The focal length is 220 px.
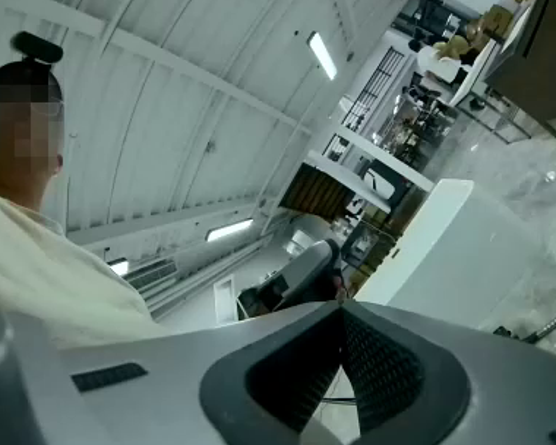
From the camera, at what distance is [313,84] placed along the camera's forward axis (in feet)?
11.303

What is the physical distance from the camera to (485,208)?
81.4 centimetres

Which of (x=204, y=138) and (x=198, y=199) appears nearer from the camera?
(x=204, y=138)

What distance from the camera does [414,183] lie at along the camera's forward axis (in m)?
3.896

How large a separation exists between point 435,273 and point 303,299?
3.642ft

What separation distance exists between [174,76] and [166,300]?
9.821 feet

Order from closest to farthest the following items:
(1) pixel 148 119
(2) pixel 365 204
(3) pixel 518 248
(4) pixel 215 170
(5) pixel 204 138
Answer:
(3) pixel 518 248 < (1) pixel 148 119 < (5) pixel 204 138 < (4) pixel 215 170 < (2) pixel 365 204

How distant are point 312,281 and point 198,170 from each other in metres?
2.972

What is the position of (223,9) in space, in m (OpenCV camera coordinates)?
(-0.623, -1.849, 1.517)

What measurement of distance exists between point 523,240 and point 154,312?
4267mm

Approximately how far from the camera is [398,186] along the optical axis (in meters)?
4.307

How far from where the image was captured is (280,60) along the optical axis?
2.516 meters

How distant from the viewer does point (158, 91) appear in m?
1.769

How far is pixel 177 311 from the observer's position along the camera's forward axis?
3604 mm

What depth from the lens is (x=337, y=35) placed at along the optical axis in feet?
9.345

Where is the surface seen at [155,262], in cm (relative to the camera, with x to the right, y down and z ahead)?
(-176.0, 58.8, 317.4)

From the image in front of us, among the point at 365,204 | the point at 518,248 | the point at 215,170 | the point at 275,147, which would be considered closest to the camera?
the point at 518,248

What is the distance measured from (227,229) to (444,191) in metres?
3.216

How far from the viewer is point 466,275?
0.917 meters

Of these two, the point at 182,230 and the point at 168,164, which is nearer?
the point at 168,164

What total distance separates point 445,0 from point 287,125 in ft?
22.081

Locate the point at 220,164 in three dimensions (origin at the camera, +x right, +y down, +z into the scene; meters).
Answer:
(-0.849, -0.810, 3.191)

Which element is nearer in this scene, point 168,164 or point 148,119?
point 148,119
